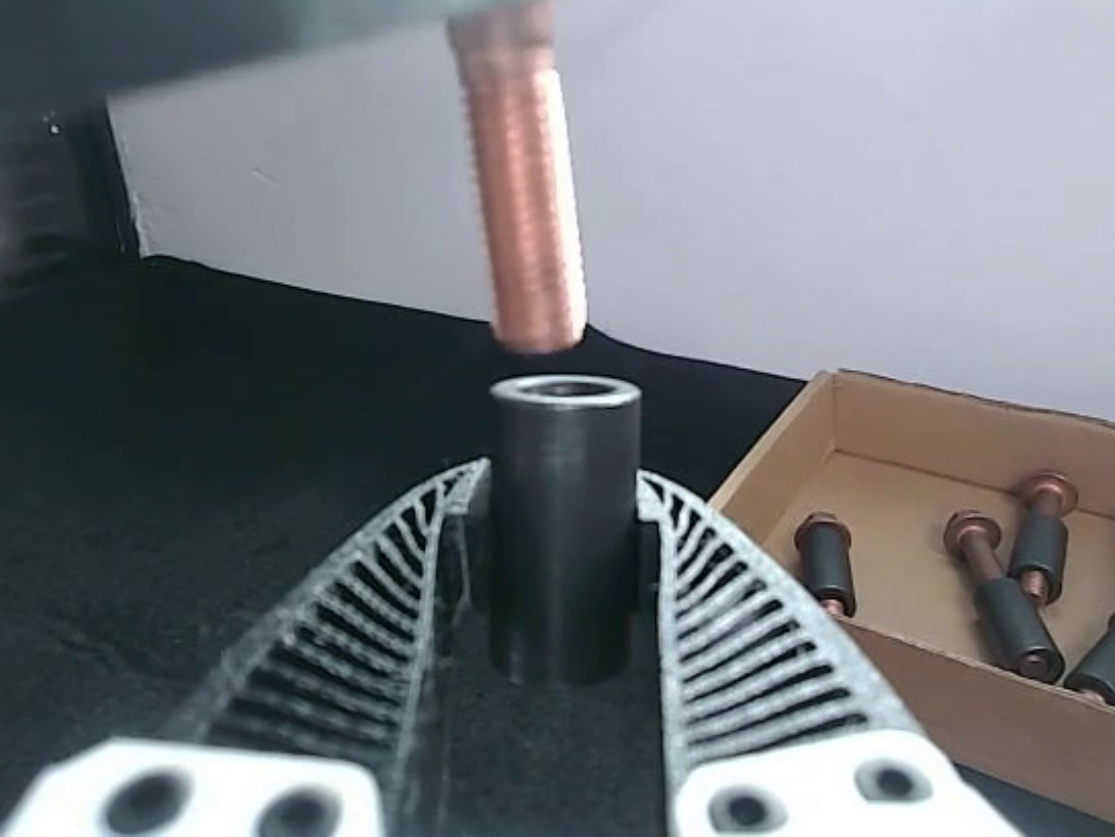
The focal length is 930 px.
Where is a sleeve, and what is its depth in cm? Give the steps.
Location: (565, 526)
Opposite edges: (485, 532), (641, 532)
Span in pixels = 641 - 485 = 156 px
True span ~ 2.1 cm
Depth = focal length * true span / span in pixels = 930 * 2.1 / 156 = 12.5 cm
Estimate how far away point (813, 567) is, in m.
0.326
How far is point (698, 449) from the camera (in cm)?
43.2
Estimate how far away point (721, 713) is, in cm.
9.0
